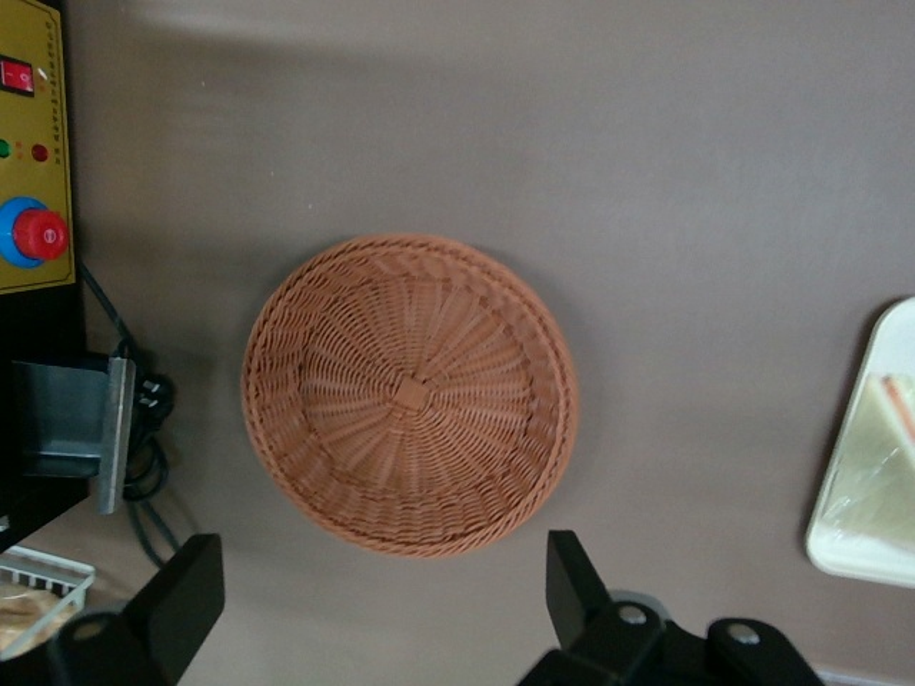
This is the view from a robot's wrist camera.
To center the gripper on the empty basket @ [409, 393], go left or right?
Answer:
left
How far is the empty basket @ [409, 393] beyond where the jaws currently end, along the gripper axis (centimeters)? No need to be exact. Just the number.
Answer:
35
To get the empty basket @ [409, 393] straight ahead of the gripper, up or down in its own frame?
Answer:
down
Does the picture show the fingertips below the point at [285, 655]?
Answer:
no
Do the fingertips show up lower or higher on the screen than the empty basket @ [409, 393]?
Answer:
lower
